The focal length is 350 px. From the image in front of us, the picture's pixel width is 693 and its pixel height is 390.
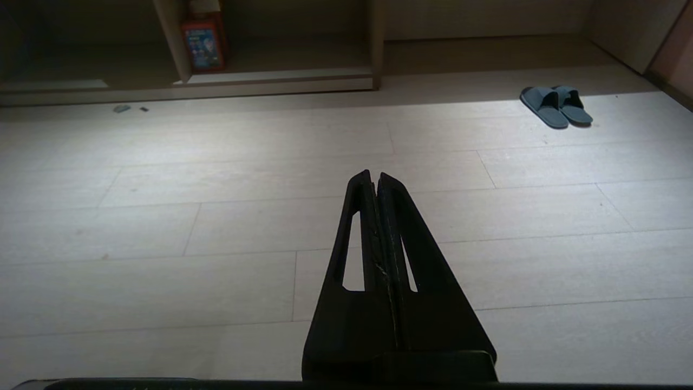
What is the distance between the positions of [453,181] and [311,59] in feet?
2.93

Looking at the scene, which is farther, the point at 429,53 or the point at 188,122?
the point at 429,53

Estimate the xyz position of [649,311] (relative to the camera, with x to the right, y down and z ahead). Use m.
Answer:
(0.675, 0.262, 0.778)

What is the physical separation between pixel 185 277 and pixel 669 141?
1.61 metres

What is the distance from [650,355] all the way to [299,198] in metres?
0.90

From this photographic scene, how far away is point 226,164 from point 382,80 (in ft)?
2.63

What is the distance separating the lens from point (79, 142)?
128.6 cm

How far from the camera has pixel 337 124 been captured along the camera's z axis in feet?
4.38

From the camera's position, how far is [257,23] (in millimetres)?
1748

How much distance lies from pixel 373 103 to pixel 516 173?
62.1 centimetres

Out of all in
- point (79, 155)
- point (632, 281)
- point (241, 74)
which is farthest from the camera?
point (241, 74)

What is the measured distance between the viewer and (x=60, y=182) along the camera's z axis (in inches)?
44.21

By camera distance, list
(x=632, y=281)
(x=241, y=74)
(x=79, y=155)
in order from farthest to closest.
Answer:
(x=241, y=74), (x=79, y=155), (x=632, y=281)

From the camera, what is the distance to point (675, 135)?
1.24m

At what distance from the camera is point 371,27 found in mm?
1399

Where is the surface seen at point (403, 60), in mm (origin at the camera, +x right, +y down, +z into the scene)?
(264, -654, 1706)

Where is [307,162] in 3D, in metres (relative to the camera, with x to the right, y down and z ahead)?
(-0.137, -0.110, 1.174)

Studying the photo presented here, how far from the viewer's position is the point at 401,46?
1.81 metres

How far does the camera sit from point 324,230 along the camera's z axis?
95.9cm

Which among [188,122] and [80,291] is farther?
[188,122]

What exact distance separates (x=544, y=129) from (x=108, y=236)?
1.47 meters

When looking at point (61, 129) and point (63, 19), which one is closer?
point (61, 129)

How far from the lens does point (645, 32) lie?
4.938 ft
